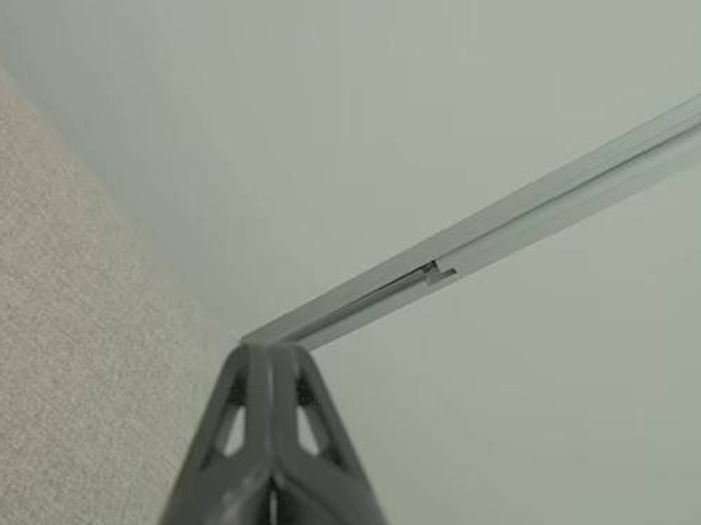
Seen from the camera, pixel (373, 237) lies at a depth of 0.779 meters.
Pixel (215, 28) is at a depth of 0.660 meters.
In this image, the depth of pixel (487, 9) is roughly 0.685 meters.
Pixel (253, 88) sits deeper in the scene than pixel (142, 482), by 0.411 meters.
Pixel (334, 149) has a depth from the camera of 0.727 meters.
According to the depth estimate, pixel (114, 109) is 0.679 meters from the camera.
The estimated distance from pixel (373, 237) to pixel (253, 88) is 0.209 meters.
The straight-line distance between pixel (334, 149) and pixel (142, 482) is 0.499 meters.
